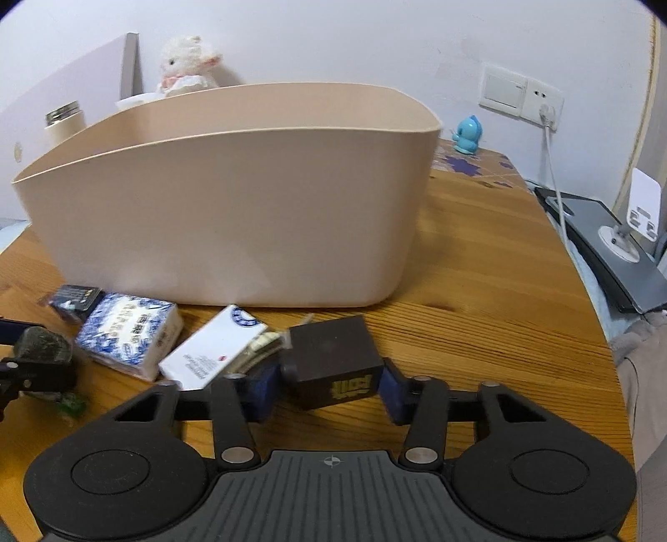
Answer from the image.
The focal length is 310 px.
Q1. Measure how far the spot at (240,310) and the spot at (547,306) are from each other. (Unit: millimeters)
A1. 232 mm.

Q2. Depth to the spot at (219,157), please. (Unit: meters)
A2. 0.115 m.

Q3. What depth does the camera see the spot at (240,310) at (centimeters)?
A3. 18.1 cm.

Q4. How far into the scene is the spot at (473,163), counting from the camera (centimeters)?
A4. 43.8 cm.

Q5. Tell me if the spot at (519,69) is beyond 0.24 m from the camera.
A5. Yes.

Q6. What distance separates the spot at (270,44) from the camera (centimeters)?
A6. 46.9 cm.

